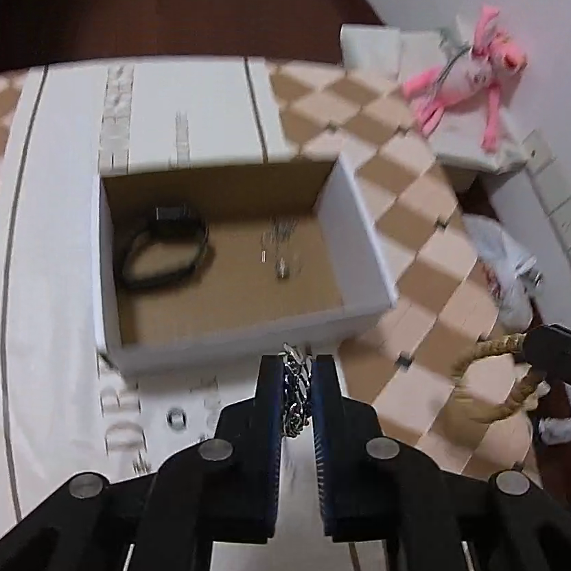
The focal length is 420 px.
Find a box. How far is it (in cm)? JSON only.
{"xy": [235, 309], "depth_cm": 30.5}
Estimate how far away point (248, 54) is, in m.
1.14
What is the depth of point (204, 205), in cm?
31.3
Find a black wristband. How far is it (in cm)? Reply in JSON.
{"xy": [170, 222], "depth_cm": 29.7}
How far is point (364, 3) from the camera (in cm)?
133.5
